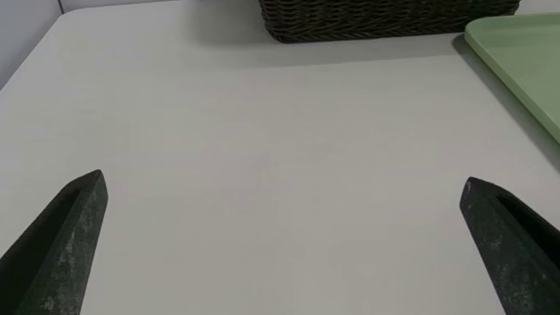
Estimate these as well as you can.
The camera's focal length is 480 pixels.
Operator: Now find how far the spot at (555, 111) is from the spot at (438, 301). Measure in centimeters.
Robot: Roughly 20.1 centimeters
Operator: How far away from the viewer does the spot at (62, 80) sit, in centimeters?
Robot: Roughly 43.3 centimeters
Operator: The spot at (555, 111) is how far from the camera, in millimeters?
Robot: Roughly 352 millimeters
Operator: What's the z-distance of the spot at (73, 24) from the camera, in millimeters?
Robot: Roughly 551 millimeters
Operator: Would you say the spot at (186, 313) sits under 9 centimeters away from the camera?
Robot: No
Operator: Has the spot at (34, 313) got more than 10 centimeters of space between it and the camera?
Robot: No
